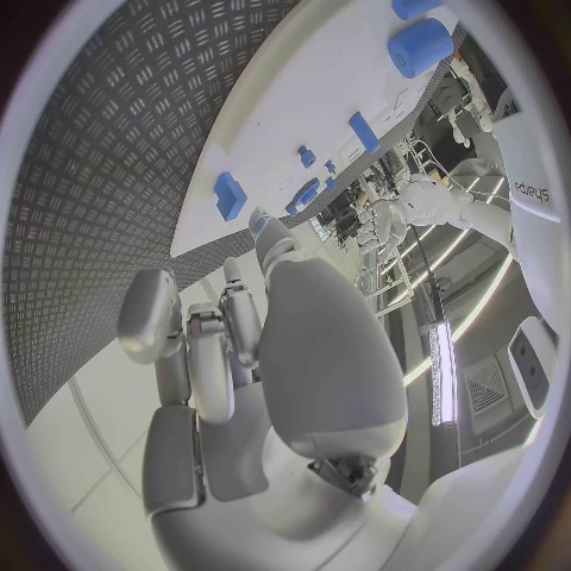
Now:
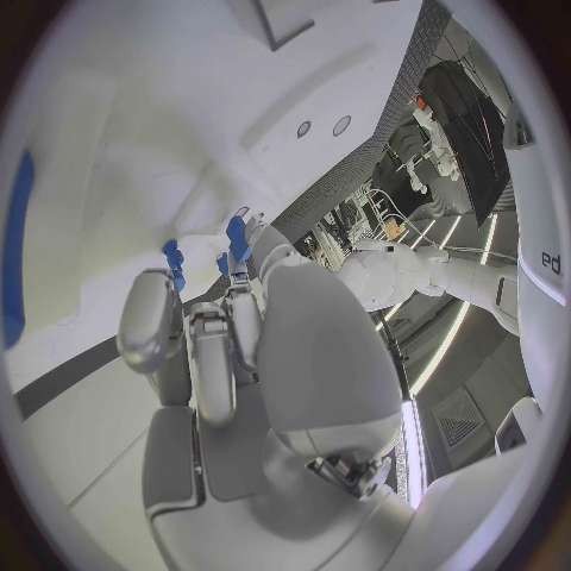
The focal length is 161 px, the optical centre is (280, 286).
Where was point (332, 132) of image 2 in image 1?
[394, 116]
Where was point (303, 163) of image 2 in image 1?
[379, 129]
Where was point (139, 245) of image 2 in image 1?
[323, 157]
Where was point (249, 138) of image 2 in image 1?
[369, 122]
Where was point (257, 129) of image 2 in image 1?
[373, 119]
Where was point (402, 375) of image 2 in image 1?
[439, 303]
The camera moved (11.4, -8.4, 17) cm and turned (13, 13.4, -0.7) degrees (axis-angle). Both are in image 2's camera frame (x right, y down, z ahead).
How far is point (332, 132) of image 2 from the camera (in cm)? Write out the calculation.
Match in image 1: (394, 116)
Lens distortion: too large to triangulate
Depth ≈ 12.5 cm
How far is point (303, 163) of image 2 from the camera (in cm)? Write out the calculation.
Match in image 1: (379, 129)
Lens distortion: too large to triangulate
Depth ≈ 15.2 cm
